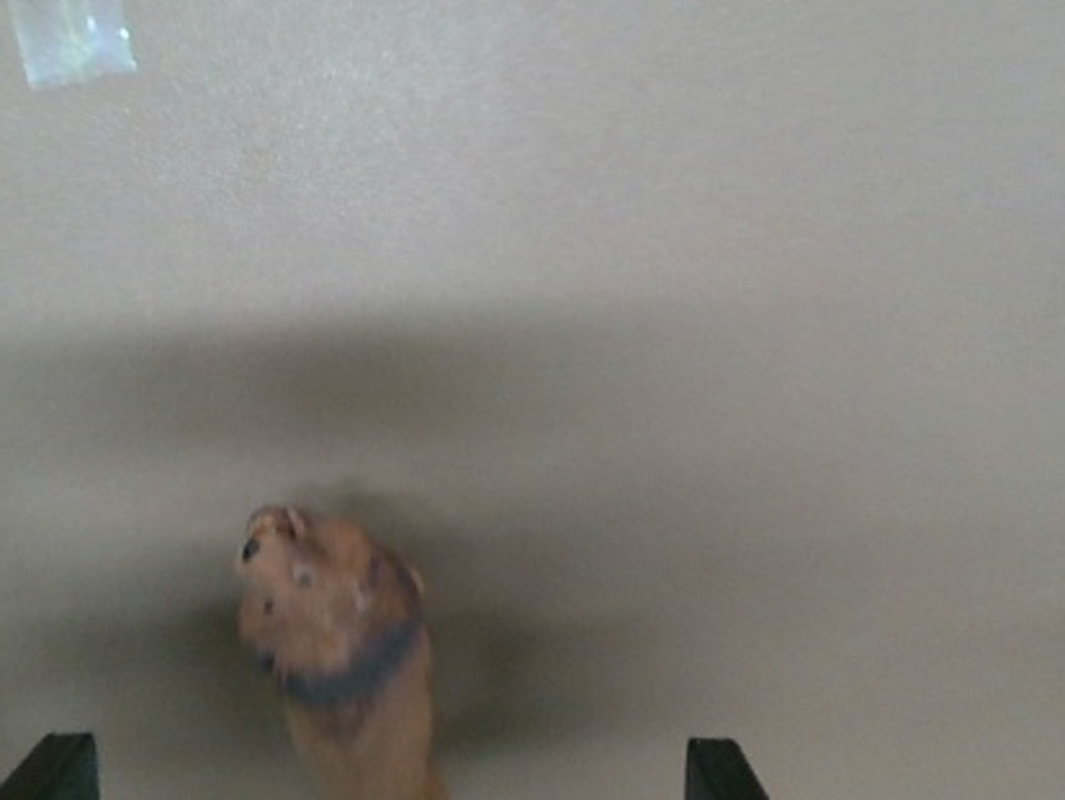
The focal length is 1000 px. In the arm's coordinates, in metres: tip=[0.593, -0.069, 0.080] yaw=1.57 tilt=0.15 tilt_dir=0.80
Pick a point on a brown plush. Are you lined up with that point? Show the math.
Brown plush: at (333, 623)
Where the gripper would land: (388, 672)
Offset right in the picture ≈ -0.010 m
Offset up in the picture ≈ 0.012 m
Picture right, in the arm's axes = (cos(yaw), sin(yaw)) = (cos(1.57), sin(1.57)) = (0.001, 1.000)
Picture up, in the arm's axes = (-sin(yaw), cos(yaw)) = (-1.000, 0.001)
Move = offset right × picture right + offset up × picture up = -0.010 × (0.001, 1.000) + 0.012 × (-1.000, 0.001) = (-0.012, -0.010) m
Goal = tip + move = (0.593, -0.069) + (-0.012, -0.010) = (0.581, -0.079) m
Length of the move = √((-0.012)² + (-0.010)²) = 0.016 m
Lined up (within 0.02 m)? 0.016 < 0.02, so yes
